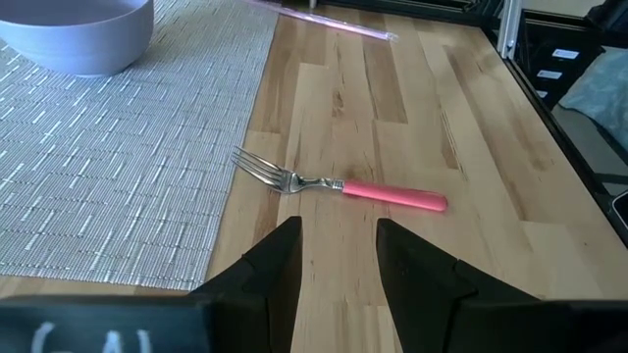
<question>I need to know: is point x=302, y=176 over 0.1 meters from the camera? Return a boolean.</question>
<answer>True</answer>
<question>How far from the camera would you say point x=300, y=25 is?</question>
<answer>It's about 0.495 meters away.</answer>
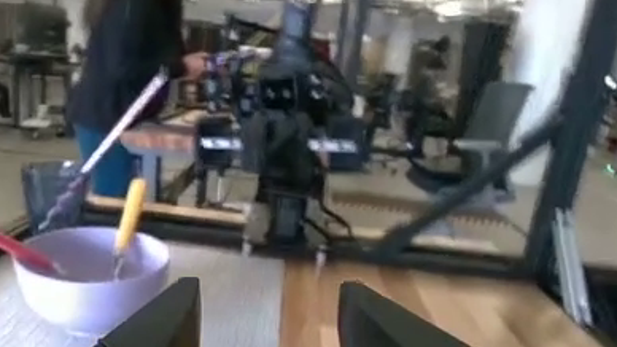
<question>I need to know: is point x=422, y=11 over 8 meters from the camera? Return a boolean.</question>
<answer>False</answer>
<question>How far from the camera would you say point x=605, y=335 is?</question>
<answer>It's about 0.645 meters away.</answer>
